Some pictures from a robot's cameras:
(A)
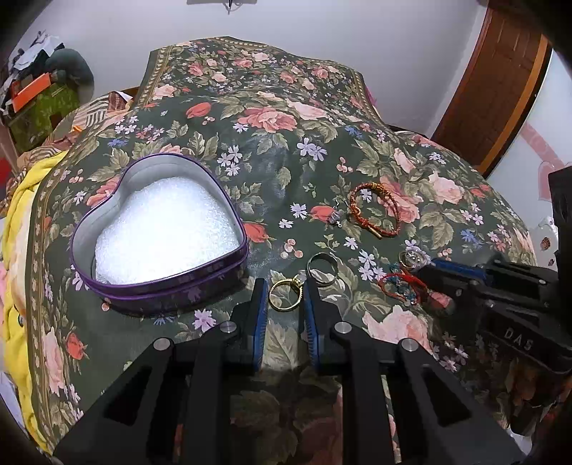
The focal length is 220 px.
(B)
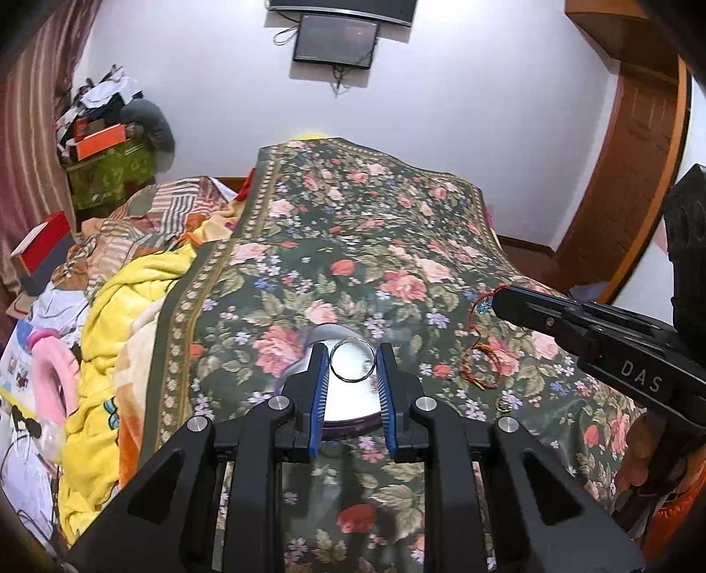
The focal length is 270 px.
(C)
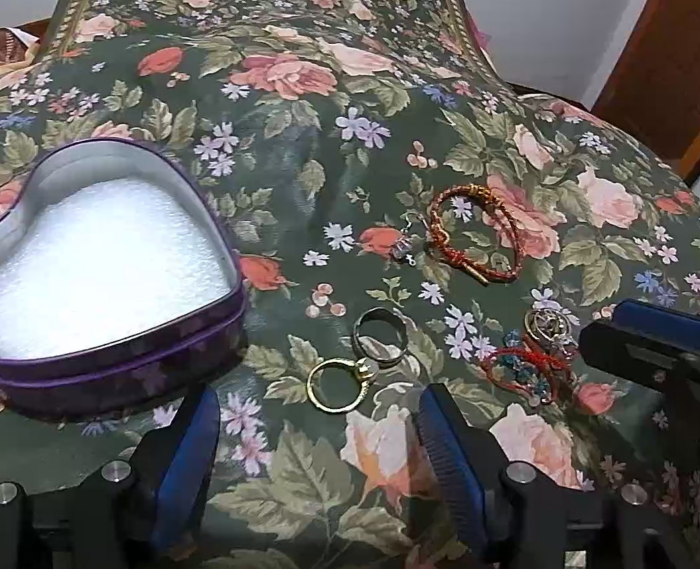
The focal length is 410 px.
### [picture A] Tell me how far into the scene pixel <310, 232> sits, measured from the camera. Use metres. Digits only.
0.161

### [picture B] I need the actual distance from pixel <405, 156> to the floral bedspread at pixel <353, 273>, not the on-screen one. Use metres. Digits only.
1.410

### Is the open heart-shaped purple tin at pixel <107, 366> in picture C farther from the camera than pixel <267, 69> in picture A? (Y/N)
N.

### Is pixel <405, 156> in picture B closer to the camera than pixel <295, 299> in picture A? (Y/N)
N.

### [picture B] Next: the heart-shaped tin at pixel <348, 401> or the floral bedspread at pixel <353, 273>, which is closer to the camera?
heart-shaped tin

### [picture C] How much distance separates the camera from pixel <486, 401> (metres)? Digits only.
0.147

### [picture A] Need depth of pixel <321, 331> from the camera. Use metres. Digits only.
0.078

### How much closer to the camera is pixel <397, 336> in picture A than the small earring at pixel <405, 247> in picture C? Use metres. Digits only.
0.067

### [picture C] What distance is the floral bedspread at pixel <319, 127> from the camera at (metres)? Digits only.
0.194

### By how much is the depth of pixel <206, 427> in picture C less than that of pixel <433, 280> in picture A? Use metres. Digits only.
0.038

